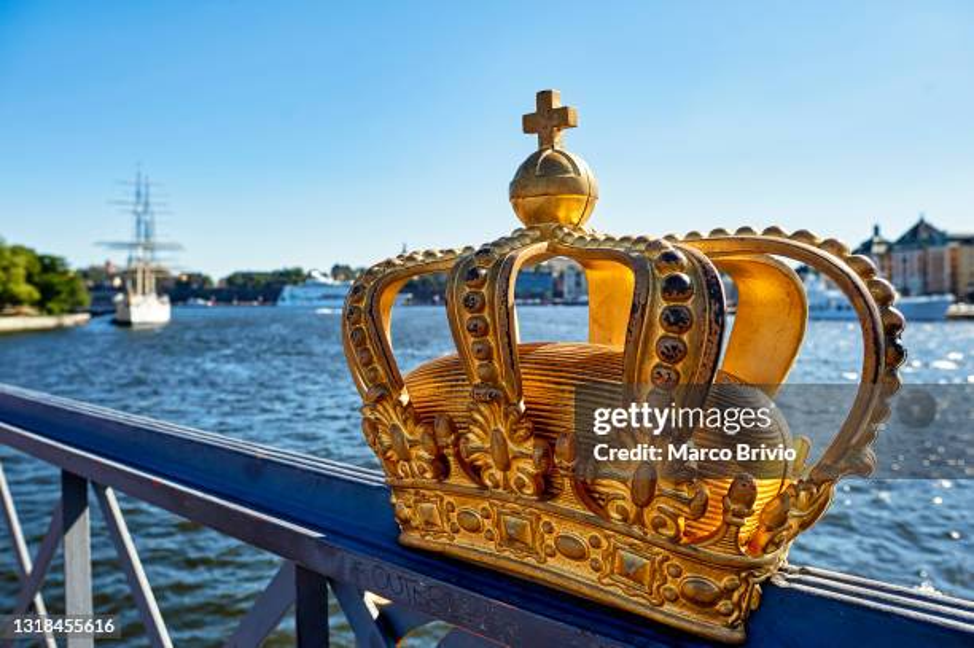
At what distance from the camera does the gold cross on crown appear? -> 1.42 m
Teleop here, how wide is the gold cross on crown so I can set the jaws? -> 0.08 m
